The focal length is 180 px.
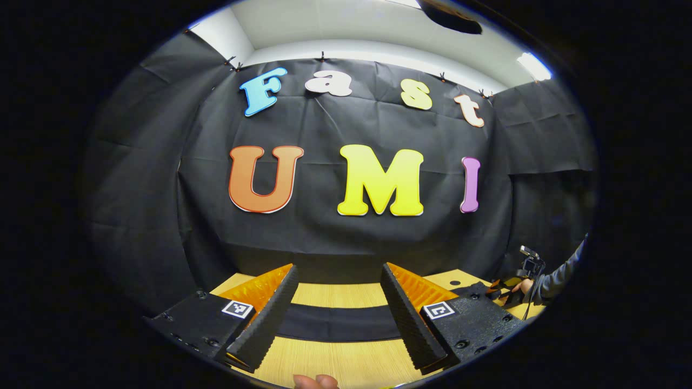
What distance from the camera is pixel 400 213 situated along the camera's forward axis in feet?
2.006

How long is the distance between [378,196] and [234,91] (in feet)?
2.932

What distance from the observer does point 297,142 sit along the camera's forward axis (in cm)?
59.3

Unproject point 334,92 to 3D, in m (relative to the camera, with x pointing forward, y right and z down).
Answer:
(0.625, -0.048, -0.524)

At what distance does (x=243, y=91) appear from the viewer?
1.937 ft

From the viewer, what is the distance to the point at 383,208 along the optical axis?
0.604 m

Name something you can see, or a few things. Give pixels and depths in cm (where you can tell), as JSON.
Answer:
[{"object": "jeans", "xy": [334, 321], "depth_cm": 35.6}, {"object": "grey sleeve", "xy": [561, 273]}, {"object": "bench", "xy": [334, 362]}]

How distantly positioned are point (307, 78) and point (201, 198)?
749mm

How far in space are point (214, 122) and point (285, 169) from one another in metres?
0.442

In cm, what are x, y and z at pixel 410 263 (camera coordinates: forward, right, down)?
(63.1, 26.9, 30.9)

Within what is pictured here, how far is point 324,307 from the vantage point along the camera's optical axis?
440 millimetres

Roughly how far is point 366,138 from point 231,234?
65.8 cm

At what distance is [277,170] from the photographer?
57.5 cm

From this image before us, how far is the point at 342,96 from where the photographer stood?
0.618m

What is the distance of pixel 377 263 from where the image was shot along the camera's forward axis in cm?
61.0

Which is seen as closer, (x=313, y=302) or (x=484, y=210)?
(x=313, y=302)
